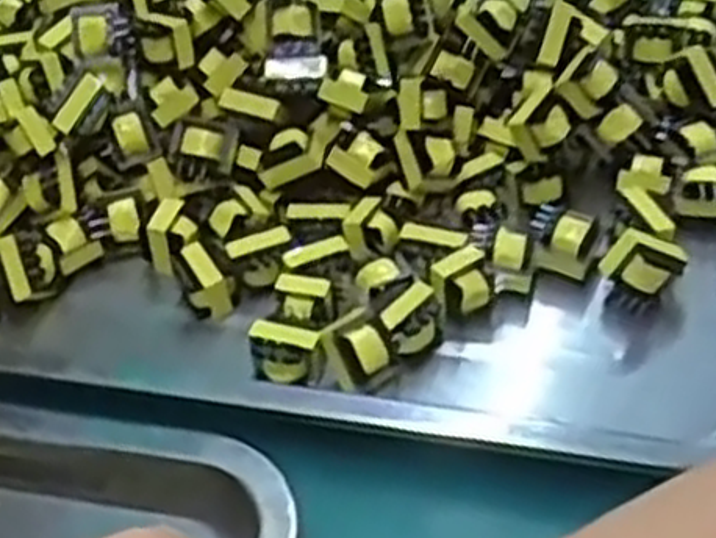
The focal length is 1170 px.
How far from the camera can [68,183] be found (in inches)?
18.09

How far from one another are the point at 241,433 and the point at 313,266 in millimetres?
78

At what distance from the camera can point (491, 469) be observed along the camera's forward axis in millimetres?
375

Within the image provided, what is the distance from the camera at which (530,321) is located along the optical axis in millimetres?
458

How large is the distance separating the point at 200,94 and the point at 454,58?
0.103m

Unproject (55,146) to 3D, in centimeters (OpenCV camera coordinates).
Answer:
(-11.7, -4.8, 44.6)

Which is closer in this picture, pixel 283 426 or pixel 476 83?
pixel 283 426

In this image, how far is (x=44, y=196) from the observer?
1.493 ft

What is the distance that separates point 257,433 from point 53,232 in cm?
13.6

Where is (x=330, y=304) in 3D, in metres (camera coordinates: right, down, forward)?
(-0.010, 0.013, 0.421)

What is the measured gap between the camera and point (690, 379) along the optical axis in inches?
16.04

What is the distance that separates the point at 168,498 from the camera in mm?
375

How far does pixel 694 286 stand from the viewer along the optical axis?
17.39 inches

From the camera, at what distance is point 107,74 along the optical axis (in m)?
0.471

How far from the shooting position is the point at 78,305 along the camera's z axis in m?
0.458

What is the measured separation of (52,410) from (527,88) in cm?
22.7

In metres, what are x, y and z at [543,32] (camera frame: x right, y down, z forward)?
(0.073, -0.094, 0.471)

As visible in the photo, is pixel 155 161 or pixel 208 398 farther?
pixel 155 161

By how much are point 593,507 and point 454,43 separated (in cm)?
20.0

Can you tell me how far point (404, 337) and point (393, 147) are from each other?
0.087m
